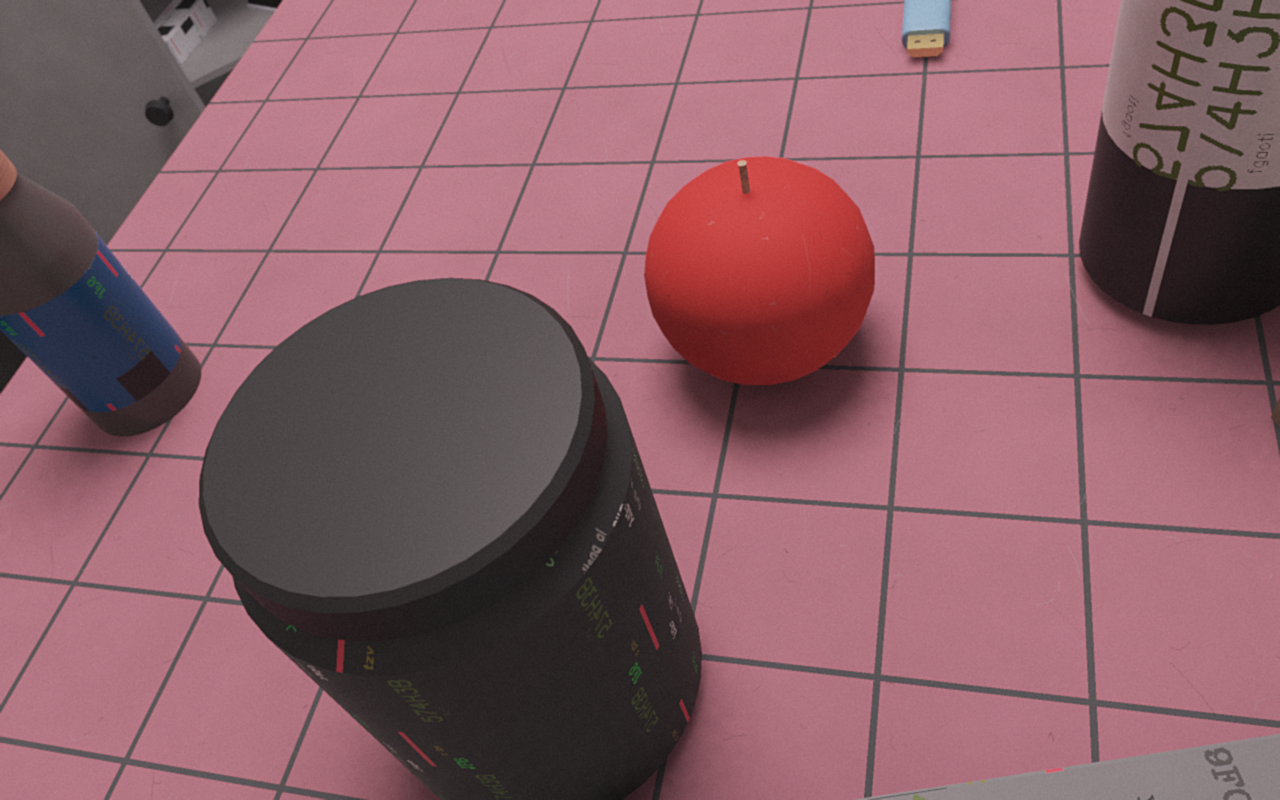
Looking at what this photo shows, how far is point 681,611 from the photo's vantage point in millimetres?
251

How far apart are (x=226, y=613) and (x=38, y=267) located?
0.403ft

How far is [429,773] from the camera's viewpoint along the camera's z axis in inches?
9.24

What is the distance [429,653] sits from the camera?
0.186 metres

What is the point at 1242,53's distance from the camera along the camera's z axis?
0.244 metres

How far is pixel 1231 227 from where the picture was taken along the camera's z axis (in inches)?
11.10

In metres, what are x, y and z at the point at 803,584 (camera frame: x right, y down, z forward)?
(0.046, 0.052, 0.292)

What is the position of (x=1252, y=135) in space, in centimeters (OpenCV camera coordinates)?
(15.2, -6.6, 25.9)

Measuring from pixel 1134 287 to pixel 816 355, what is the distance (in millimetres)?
100

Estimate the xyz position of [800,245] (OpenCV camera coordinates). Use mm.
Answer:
(45, -43, 290)

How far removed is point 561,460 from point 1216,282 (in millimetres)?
217

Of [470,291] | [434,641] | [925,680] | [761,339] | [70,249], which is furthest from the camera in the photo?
[70,249]

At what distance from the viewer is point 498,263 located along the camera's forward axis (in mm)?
401

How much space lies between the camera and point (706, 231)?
0.973 feet

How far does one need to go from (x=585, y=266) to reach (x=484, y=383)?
19.7 cm

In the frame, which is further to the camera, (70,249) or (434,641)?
(70,249)

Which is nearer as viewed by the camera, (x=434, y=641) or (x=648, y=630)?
(x=434, y=641)

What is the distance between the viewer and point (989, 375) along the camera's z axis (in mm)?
323

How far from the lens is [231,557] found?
185mm

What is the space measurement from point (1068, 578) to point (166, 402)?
308 mm

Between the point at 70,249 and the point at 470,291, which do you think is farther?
the point at 70,249

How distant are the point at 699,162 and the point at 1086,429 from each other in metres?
0.185

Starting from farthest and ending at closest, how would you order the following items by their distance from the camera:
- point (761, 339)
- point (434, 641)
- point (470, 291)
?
point (761, 339) > point (470, 291) > point (434, 641)
